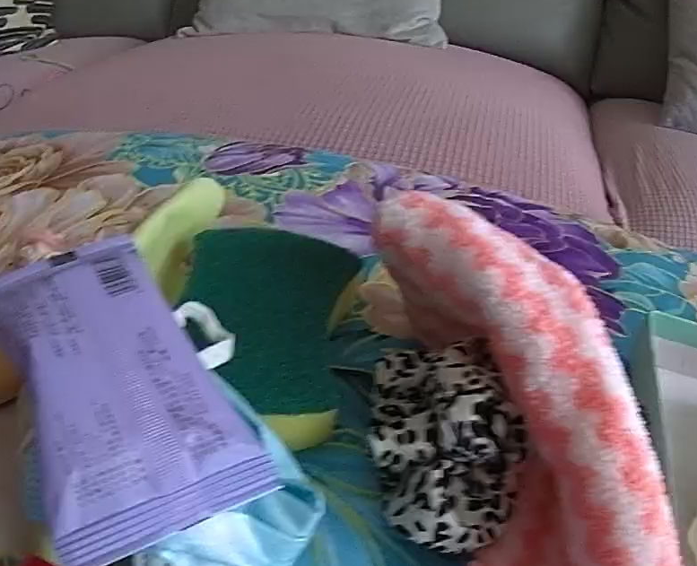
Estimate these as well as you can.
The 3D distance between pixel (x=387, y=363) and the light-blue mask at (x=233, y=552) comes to 93 mm.
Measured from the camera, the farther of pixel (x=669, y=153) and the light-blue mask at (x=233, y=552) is pixel (x=669, y=153).
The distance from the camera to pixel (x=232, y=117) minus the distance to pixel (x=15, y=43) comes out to -428 mm.
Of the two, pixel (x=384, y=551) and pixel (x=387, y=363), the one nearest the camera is pixel (x=384, y=551).
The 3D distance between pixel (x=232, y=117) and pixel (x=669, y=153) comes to 461 mm.
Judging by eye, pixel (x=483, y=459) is 159 mm from the camera.
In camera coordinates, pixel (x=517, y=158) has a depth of 454 mm.
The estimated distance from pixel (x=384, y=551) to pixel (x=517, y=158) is 377 mm.
